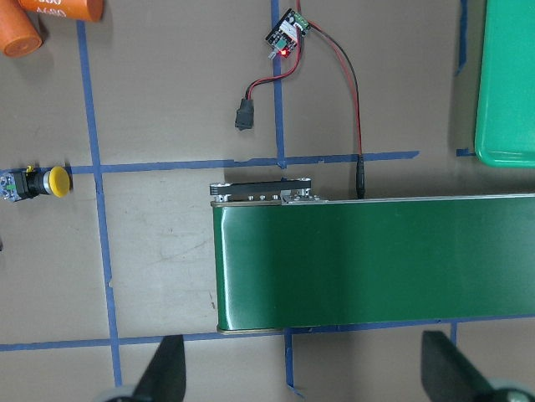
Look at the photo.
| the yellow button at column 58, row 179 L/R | left |
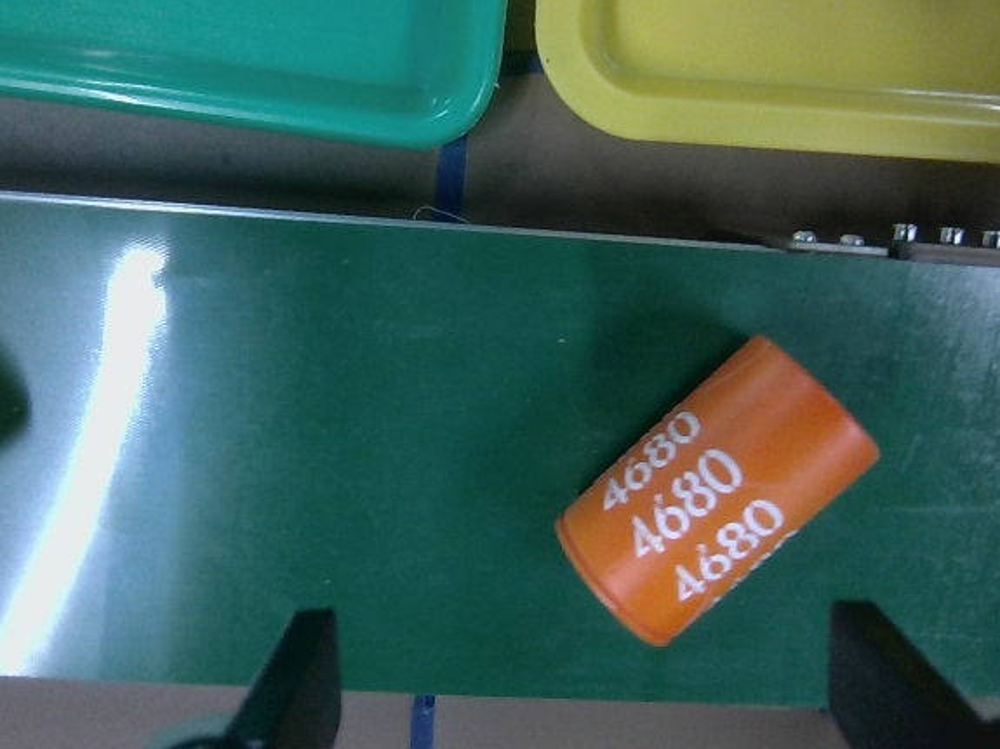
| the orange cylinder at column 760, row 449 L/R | right |
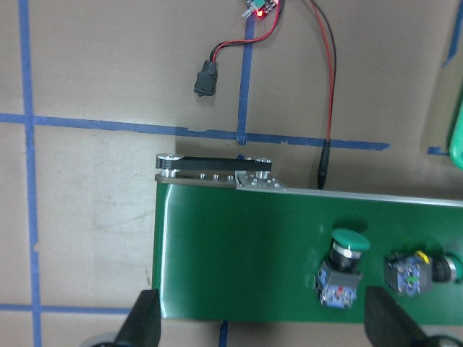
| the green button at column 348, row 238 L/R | right |
